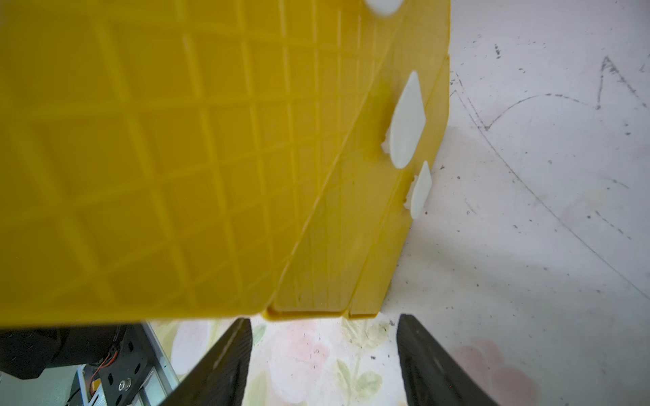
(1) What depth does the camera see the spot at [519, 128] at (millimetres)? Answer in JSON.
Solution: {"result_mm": 197}
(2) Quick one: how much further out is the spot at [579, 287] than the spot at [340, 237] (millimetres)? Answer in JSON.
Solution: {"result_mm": 50}
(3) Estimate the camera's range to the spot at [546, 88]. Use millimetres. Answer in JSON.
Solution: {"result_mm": 199}
